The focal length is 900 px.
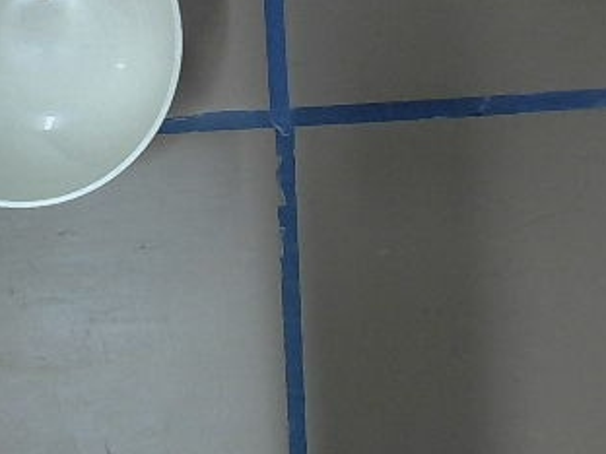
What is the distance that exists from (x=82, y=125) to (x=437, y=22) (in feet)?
0.623

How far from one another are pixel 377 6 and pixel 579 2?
0.334ft

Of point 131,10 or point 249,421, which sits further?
point 249,421

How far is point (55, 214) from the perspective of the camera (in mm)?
475

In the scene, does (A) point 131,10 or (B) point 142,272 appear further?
(B) point 142,272

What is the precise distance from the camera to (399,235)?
1.592 ft

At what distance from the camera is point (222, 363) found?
1.606ft

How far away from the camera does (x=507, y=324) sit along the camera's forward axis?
49.6 centimetres

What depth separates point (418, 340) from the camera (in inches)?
19.46

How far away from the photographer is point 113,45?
1.510 ft

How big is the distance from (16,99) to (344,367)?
0.743 feet

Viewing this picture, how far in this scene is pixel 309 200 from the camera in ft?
1.576

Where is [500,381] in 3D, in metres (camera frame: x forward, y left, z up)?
(0.500, -0.106, -0.084)

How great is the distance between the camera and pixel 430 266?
1.603ft

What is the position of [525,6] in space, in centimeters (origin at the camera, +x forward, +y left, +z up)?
(47.2, -11.2, 11.2)

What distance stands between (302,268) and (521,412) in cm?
14.4

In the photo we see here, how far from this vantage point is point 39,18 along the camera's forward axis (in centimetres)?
45.6

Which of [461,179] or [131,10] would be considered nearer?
[131,10]

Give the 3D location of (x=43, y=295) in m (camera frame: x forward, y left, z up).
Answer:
(0.479, 0.141, -0.038)

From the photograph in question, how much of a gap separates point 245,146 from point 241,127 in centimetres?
1.0

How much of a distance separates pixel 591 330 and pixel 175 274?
0.739 ft
